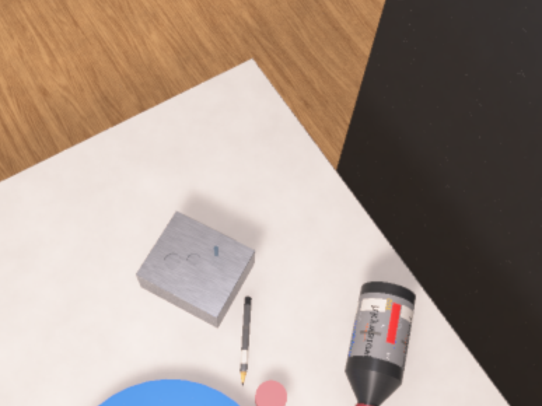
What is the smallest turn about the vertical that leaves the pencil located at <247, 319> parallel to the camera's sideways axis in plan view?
87°.
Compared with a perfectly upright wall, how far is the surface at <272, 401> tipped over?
90°.
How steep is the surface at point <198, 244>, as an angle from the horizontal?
0°.
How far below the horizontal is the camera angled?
65°.
